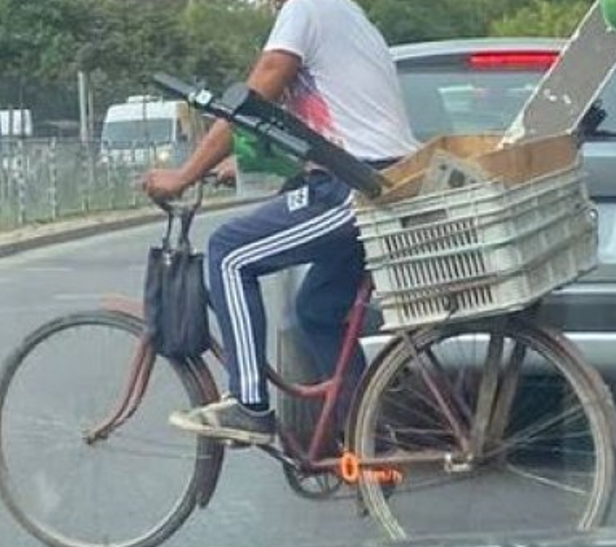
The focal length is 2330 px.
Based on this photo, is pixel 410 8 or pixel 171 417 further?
pixel 410 8

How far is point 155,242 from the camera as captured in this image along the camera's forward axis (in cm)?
688

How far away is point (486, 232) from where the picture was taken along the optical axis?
6028 millimetres

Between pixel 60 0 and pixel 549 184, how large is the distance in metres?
2.61

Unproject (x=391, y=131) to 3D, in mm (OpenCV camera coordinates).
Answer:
(233, -397, 6472)

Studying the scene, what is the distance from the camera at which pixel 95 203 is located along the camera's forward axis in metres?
11.0

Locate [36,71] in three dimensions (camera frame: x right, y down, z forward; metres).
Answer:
(-0.99, -0.73, 8.44)

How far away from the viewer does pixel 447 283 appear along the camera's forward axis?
6.13 meters

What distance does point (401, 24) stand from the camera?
8.18 metres

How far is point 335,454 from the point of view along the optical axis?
21.4 feet

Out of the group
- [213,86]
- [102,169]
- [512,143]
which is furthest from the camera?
[102,169]

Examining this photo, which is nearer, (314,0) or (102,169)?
(314,0)

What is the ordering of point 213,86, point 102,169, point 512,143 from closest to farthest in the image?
point 512,143
point 213,86
point 102,169

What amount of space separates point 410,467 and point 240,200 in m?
0.92

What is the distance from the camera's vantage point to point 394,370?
641 cm

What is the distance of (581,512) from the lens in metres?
6.55

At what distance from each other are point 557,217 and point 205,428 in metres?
1.13

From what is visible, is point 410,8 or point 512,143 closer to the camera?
point 512,143

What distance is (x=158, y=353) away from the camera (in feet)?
21.5

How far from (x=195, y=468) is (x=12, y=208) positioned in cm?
702

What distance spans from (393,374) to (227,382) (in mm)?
478

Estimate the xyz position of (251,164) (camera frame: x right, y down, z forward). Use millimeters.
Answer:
(-158, -304, 6517)

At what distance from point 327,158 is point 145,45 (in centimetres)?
196
